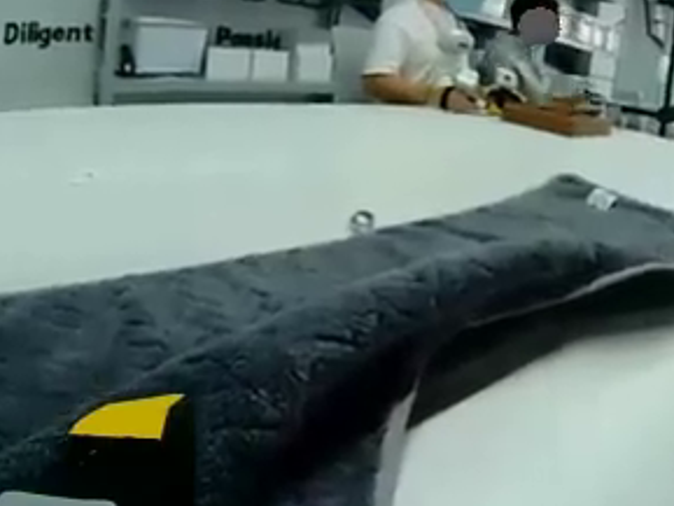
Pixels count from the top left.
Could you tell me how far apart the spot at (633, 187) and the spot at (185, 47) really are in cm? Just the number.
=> 222.6
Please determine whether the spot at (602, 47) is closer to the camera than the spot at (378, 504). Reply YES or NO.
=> NO
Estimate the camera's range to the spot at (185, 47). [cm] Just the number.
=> 228.7
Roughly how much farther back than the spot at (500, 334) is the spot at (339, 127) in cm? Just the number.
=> 70.6
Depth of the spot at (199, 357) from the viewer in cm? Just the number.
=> 18.4
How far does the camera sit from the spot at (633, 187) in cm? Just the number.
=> 72.5
